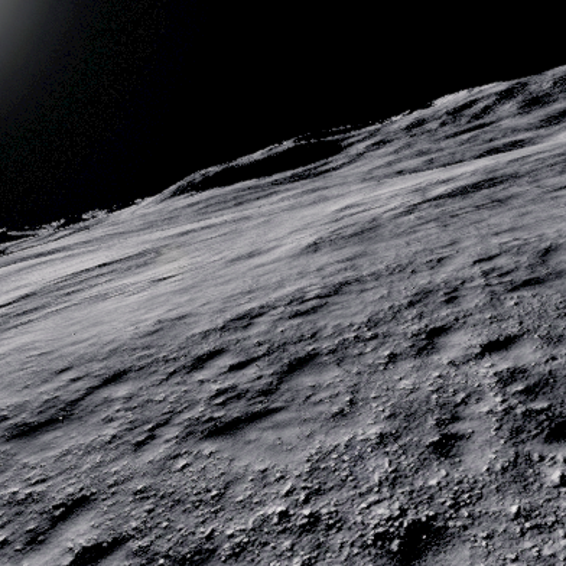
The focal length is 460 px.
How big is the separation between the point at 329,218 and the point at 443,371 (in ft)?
58.1

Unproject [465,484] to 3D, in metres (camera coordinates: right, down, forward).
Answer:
(1.73, 1.93, 4.29)

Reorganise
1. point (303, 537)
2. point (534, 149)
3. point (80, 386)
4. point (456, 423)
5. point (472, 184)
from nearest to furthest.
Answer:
point (303, 537) < point (456, 423) < point (80, 386) < point (472, 184) < point (534, 149)

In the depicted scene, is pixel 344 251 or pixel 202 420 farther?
pixel 344 251

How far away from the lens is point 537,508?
3.85 m

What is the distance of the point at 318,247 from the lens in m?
16.8

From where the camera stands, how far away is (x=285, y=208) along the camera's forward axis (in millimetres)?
35558

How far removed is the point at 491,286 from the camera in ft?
28.6

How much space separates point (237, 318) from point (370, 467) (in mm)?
6389

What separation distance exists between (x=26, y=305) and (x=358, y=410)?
21.6 m

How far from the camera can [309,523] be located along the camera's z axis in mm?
4236

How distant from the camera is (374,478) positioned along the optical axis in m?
4.63

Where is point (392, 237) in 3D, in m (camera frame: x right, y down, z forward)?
(3.38, -1.32, 15.12)

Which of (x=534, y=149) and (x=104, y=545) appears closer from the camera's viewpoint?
(x=104, y=545)

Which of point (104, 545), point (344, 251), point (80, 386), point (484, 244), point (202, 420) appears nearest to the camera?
point (104, 545)

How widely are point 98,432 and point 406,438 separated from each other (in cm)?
482

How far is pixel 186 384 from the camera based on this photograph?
7.95 m

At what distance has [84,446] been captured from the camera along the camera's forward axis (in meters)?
6.71

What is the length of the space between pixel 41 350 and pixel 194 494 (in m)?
9.74

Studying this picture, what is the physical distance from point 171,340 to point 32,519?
552cm

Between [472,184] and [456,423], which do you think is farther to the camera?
[472,184]

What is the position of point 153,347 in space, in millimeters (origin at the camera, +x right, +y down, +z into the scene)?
(-2991, 1514, 10368)

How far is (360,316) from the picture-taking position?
891 centimetres
